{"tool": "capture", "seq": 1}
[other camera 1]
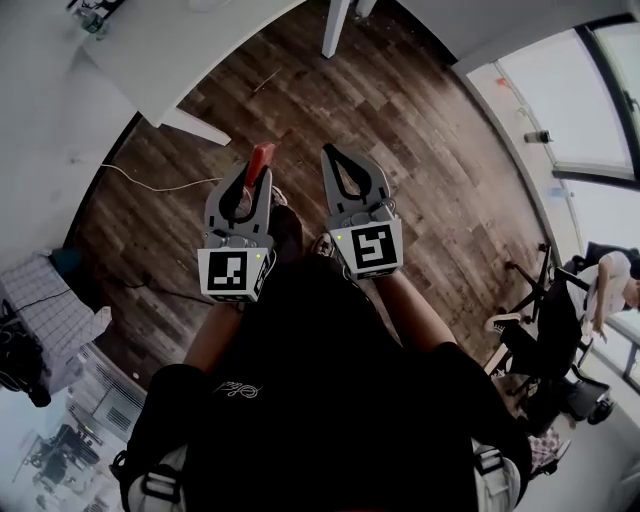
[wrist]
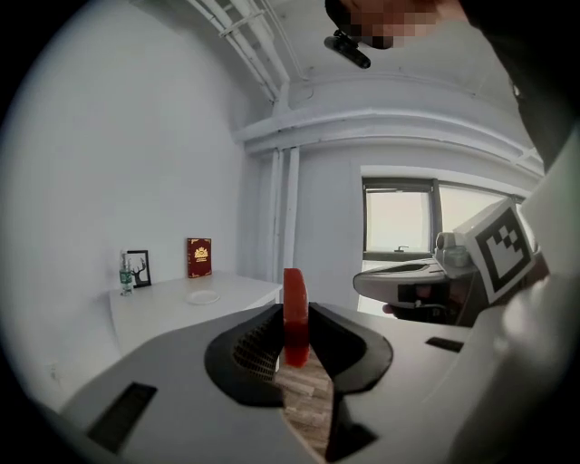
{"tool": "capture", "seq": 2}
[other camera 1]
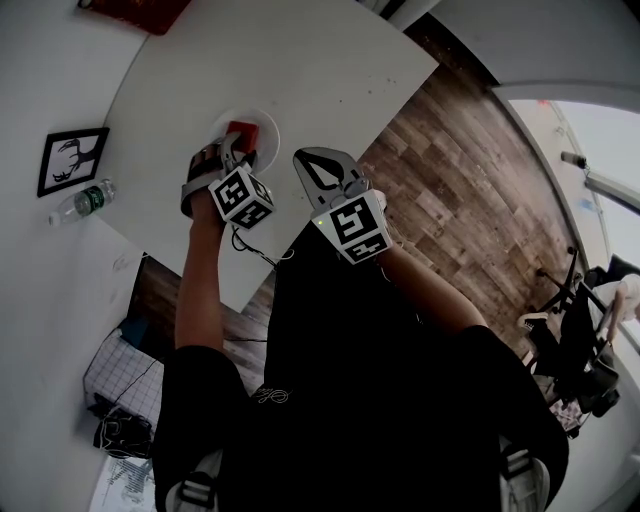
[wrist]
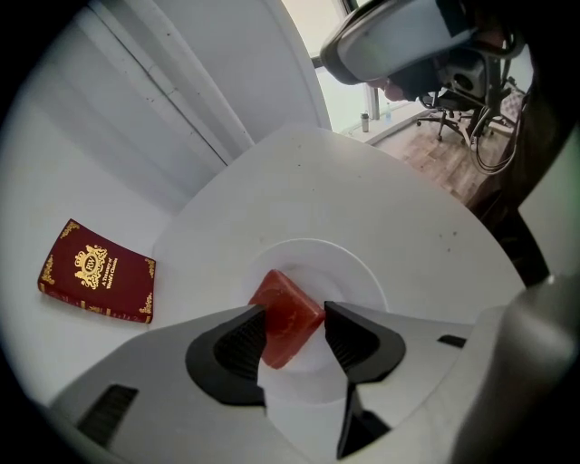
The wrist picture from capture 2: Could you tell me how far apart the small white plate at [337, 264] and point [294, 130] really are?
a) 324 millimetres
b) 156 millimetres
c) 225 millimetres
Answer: a)
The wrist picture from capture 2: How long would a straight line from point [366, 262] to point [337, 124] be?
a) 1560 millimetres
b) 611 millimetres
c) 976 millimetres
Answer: a)
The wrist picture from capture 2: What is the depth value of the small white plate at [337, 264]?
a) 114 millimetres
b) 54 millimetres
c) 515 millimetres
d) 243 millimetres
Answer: a)
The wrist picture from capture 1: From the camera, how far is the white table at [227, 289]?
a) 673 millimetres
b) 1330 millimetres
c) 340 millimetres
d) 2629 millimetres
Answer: a)
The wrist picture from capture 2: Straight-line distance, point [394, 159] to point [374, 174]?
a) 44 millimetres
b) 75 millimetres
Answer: a)
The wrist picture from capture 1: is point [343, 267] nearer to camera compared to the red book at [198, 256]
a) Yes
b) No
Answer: b)
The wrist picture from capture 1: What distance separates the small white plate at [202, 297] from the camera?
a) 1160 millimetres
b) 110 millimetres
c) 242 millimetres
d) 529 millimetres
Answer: d)
